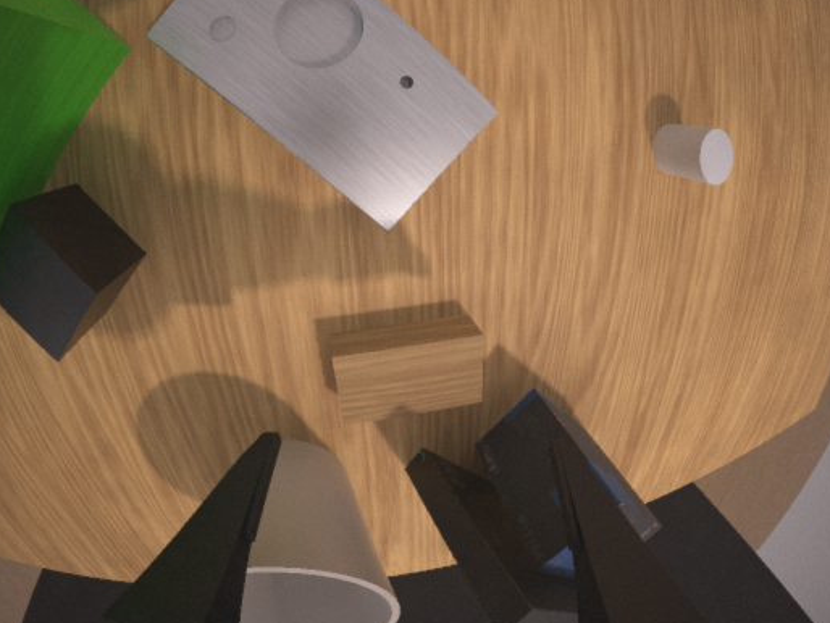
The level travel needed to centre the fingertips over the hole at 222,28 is 5.0 in.
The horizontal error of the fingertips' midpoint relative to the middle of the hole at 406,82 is 3.8 in.
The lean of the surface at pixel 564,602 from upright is 10 deg.
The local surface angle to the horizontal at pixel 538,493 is 90 deg.
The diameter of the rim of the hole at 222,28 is 0.3 in.
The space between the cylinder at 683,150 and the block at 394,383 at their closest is 4.4 in.
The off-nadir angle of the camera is 27 deg.
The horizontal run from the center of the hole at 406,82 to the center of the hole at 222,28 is 2.4 in.
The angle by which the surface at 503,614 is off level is 90 deg.
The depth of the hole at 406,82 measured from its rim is 0.3 in.
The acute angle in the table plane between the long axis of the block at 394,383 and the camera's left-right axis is 3 deg.
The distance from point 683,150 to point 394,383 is 5.9 in.
